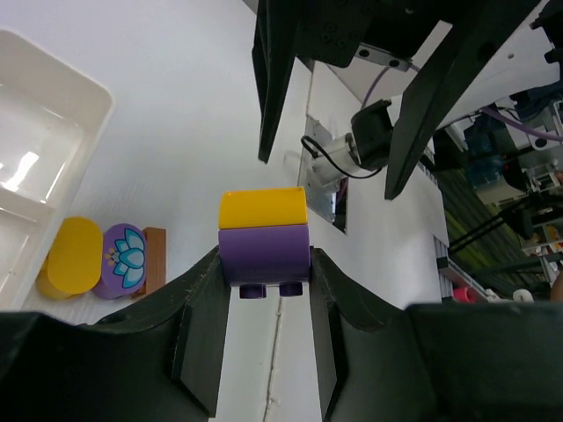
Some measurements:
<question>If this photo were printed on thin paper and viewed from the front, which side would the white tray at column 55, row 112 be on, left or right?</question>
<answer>Left</answer>
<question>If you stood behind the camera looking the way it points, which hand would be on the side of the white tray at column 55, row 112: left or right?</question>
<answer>Left</answer>
